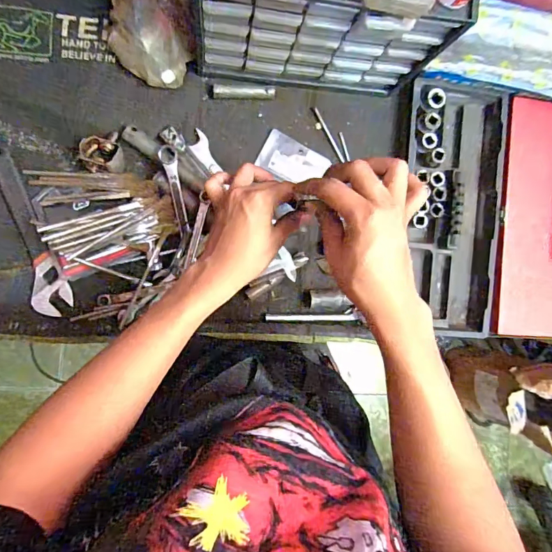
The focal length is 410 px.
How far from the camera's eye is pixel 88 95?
1.784 ft

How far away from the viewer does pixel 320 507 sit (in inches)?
11.77

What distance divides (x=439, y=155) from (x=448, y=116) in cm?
8.0

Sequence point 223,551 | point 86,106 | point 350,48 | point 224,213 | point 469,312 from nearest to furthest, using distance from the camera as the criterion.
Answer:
point 223,551, point 224,213, point 350,48, point 86,106, point 469,312

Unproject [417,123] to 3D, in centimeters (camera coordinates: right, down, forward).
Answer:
(21.3, -23.1, 60.5)

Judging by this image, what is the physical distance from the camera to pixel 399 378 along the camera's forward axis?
35.3cm

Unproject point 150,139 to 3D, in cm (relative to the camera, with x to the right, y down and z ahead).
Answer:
(-17.2, -18.8, 54.4)

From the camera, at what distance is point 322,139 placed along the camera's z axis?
2.000 ft

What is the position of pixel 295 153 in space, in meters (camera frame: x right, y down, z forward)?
(0.029, -0.185, 0.602)

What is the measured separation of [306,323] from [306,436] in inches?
10.26

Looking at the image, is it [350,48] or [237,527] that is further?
[350,48]

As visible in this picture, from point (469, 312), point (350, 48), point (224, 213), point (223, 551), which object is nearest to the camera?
point (223, 551)

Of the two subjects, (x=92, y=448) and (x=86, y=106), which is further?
(x=86, y=106)

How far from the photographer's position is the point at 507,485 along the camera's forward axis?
1.515 meters

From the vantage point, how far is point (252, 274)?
0.423 meters

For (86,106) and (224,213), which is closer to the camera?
(224,213)

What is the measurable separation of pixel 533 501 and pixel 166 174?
1.687 metres

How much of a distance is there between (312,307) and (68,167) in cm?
40.3

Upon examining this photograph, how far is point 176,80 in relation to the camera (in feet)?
1.796

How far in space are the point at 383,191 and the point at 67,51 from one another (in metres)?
0.479

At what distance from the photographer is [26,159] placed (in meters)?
0.533

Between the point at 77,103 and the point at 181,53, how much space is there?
15.9cm

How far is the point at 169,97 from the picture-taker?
0.558m
